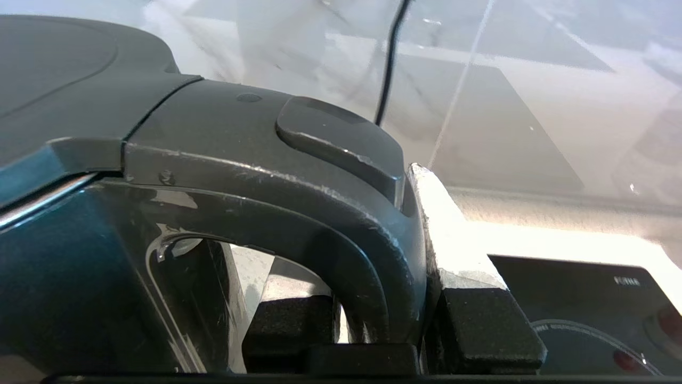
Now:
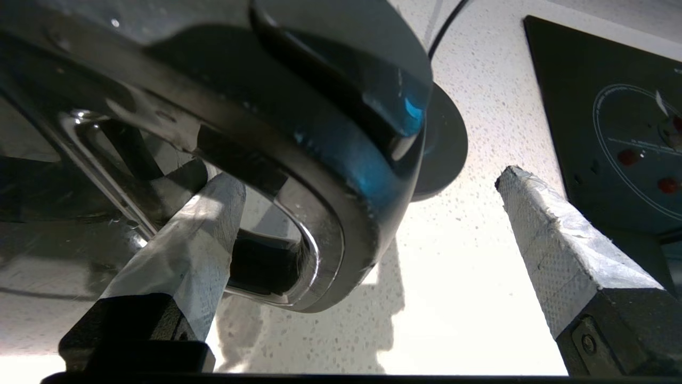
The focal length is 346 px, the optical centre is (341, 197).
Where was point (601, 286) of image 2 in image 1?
on the gripper
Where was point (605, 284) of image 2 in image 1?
on the gripper
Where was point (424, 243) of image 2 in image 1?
out of view
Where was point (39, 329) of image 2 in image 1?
out of view
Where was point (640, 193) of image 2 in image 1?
out of view
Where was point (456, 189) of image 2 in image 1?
out of view
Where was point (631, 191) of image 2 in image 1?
out of view
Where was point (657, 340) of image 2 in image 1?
on the gripper
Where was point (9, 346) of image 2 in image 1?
out of view
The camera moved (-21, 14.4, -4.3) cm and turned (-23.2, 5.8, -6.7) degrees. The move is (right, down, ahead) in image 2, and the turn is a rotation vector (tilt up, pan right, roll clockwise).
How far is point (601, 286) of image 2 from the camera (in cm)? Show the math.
Match in image 1: it moves with the camera, so can't triangulate
Depth by eye ≈ 7.3 cm
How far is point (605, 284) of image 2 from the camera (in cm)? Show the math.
Match in image 1: it moves with the camera, so can't triangulate
Depth by eye ≈ 7.3 cm
